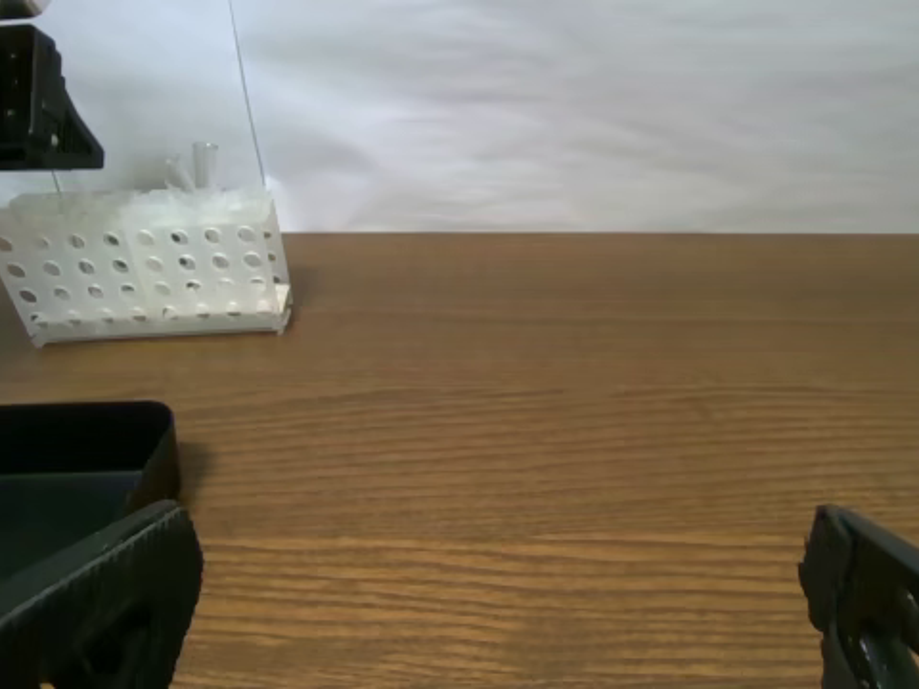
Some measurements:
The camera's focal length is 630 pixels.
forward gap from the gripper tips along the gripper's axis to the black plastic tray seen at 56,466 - 18.9 centimetres
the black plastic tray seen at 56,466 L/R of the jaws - left
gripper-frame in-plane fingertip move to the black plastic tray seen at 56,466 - left: 24.3 centimetres, then down: 14.1 centimetres
